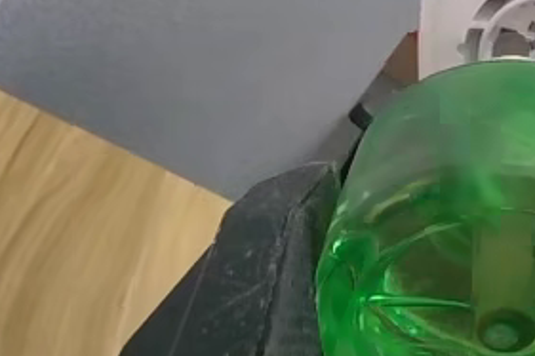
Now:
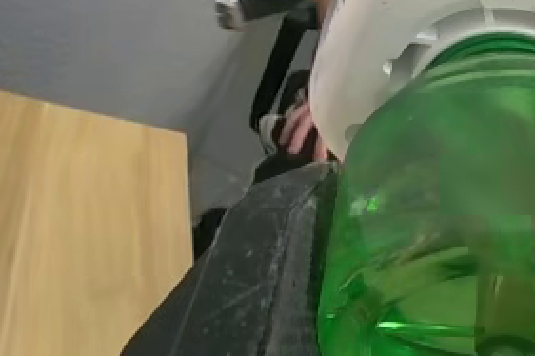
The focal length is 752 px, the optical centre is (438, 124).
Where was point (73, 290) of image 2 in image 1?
hidden
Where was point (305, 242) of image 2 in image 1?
on the gripper
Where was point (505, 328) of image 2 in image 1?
on the gripper
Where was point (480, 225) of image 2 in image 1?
moved
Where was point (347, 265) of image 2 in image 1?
on the gripper
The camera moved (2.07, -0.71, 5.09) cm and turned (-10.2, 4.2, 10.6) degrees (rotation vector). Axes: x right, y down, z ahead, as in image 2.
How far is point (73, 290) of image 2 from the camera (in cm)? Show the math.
In image 1: hidden, so can't triangulate
Estimated depth ~ 38.6 cm
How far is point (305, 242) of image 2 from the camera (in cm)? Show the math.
In image 1: it moves with the camera, so can't triangulate
Estimated depth ~ 7.9 cm
